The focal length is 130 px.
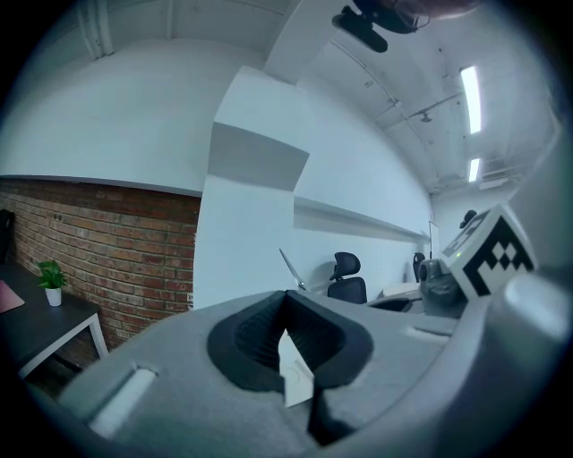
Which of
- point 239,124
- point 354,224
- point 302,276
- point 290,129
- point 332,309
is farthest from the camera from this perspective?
point 354,224

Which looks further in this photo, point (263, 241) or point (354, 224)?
point (354, 224)

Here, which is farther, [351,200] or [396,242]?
[396,242]

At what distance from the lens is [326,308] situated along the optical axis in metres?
0.08

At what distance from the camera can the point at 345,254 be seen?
915mm

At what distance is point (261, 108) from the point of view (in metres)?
0.47

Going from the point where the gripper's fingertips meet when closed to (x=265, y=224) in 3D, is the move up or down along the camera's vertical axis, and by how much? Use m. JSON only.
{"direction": "up", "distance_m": 0.060}

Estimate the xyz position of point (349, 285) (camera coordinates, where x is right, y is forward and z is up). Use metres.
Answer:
(0.456, 0.884, -0.434)

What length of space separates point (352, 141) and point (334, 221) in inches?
31.12

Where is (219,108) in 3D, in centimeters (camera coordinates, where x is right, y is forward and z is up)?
(-25.3, 38.3, 44.6)

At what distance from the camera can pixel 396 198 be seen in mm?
1361

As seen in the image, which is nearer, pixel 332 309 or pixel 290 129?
pixel 332 309

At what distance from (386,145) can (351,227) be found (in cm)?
154.5

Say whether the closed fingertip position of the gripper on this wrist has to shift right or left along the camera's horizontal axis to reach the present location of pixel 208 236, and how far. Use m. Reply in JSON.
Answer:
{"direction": "left", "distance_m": 0.314}

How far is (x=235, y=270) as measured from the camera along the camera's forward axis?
0.51m

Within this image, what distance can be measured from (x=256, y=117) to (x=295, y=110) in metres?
0.24

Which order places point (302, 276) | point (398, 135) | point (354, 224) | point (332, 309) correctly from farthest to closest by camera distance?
point (398, 135) > point (354, 224) > point (302, 276) > point (332, 309)

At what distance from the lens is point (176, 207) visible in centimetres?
58.7

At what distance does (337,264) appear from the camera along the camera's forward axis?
2.655 feet

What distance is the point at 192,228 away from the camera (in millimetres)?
618

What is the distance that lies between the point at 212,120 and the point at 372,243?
166.8cm

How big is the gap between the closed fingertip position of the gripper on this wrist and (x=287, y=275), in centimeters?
53.1

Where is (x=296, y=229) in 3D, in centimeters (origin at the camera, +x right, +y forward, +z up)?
(6.5, 88.3, -2.0)

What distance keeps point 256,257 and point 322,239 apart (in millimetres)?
569

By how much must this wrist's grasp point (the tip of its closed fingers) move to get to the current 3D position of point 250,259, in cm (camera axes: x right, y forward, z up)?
(-16.1, 43.5, -8.7)

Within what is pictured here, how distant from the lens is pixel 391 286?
1352 millimetres

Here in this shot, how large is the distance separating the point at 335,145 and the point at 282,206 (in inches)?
28.99
